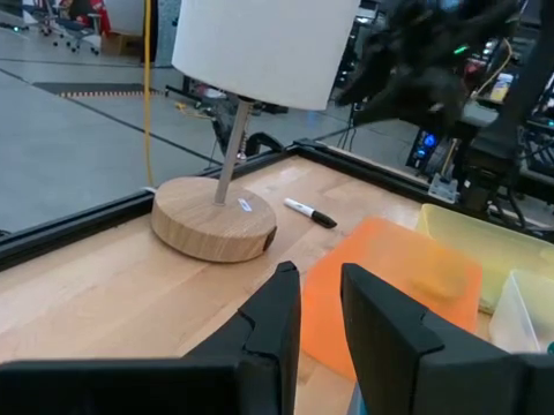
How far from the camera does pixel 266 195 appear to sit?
0.580 meters

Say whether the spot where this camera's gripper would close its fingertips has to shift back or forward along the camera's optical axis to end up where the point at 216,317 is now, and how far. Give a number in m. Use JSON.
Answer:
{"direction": "forward", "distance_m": 0.214}

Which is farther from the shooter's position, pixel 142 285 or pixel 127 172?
pixel 127 172

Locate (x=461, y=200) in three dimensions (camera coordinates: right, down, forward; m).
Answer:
(0.357, -0.014, 0.716)

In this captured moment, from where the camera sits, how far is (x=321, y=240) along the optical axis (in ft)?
1.620

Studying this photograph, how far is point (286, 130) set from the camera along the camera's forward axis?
4.307 metres

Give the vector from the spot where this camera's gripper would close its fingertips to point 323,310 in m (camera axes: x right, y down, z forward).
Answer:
(0.026, 0.062, 0.188)

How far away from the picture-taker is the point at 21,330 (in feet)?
0.876

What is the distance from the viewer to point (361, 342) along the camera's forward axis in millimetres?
84

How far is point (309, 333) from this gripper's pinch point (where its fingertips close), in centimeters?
22.0

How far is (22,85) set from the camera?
134.29 inches

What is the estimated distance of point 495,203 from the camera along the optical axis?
0.712 metres

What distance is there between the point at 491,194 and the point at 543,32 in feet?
0.892

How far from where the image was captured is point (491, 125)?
2.115 feet

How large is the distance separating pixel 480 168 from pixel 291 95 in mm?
507

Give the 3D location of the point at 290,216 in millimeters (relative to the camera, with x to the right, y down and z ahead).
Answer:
(19, 13, 537)

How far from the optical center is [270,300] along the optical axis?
80mm

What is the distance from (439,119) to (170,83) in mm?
5236

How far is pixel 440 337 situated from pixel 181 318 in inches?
11.08

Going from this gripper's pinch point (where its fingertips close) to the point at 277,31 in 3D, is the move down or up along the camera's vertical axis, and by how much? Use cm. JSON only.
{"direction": "up", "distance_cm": 16.0}

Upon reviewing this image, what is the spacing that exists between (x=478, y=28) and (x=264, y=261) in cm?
33.9

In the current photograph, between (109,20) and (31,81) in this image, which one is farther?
(109,20)

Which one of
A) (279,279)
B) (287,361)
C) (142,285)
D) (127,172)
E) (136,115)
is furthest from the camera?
(136,115)

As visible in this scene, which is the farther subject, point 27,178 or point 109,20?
point 109,20

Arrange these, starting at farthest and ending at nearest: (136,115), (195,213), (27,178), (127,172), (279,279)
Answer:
1. (136,115)
2. (127,172)
3. (27,178)
4. (195,213)
5. (279,279)

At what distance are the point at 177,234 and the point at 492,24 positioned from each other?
0.399m

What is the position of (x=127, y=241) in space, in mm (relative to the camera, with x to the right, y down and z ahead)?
(-156, 36, 392)
